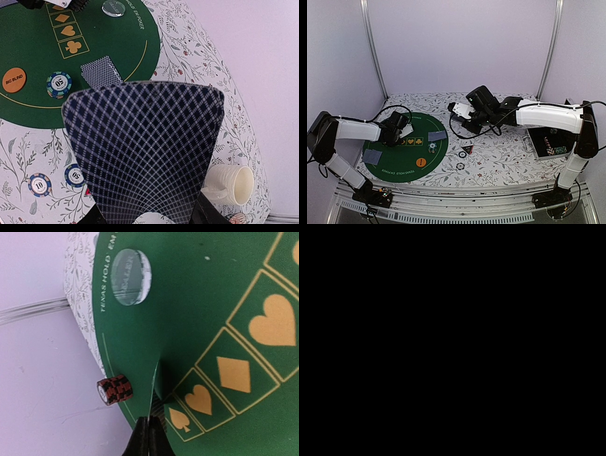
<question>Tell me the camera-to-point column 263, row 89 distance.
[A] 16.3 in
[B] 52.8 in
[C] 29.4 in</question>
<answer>A</answer>
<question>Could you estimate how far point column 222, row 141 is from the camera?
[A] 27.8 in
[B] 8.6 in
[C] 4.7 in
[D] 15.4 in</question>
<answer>D</answer>
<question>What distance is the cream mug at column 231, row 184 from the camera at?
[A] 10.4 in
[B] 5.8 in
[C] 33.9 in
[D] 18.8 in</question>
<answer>A</answer>
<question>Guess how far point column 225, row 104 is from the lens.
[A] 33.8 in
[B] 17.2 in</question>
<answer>B</answer>
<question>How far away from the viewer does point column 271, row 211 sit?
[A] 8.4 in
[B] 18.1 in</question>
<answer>B</answer>
